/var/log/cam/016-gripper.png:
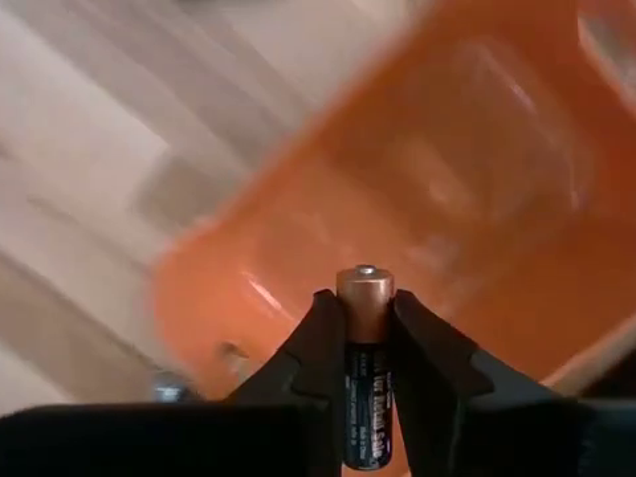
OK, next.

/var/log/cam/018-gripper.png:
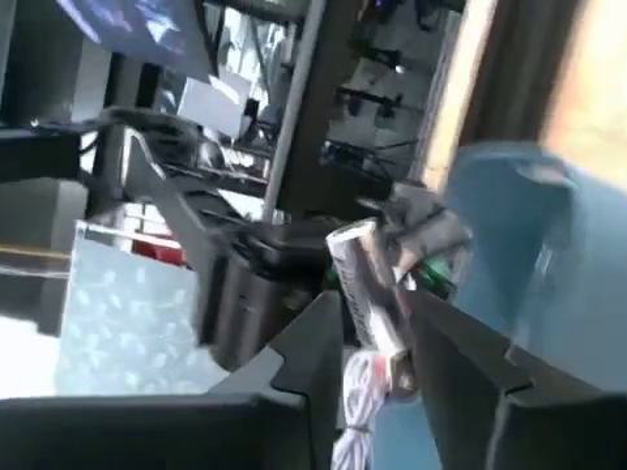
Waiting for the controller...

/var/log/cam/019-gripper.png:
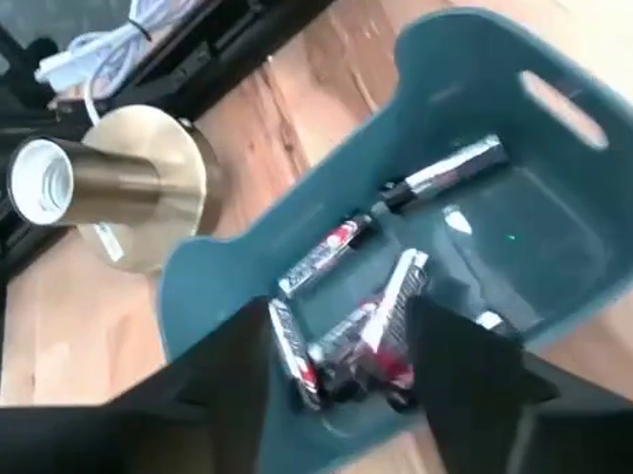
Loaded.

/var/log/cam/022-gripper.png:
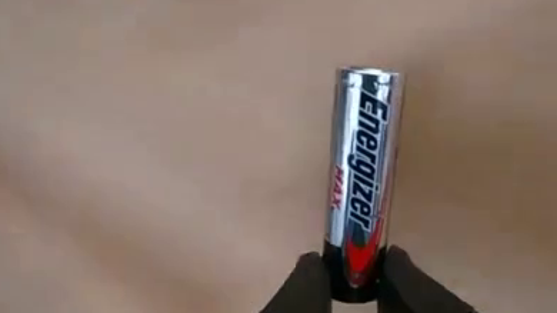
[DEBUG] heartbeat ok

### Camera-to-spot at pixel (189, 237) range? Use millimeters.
156 mm

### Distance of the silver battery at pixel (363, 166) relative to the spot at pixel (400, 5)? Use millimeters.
41 mm

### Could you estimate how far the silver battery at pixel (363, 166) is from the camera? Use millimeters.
87 mm

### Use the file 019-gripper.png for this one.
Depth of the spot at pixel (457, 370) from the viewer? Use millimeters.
79 mm

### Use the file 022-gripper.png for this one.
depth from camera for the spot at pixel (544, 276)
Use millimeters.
98 mm

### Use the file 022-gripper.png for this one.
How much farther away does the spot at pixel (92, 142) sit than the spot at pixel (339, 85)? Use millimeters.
83 mm

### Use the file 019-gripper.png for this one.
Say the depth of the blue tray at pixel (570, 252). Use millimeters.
155 mm

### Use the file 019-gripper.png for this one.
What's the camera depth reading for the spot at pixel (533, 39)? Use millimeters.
119 mm

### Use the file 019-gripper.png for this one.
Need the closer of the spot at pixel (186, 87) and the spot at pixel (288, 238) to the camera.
The spot at pixel (288, 238)

